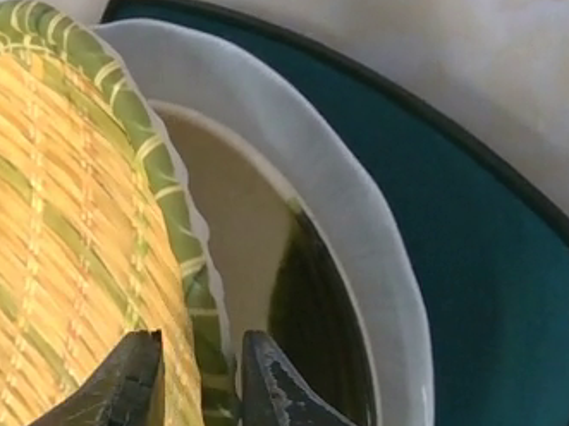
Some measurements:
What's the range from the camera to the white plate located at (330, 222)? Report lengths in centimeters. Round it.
17 centimeters
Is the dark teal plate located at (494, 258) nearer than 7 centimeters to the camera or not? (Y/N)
N
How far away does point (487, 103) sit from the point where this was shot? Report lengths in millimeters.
198 millimeters
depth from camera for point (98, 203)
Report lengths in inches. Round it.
7 inches
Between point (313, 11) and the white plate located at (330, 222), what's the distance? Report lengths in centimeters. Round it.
8 centimeters
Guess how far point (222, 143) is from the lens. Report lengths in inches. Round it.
7 inches
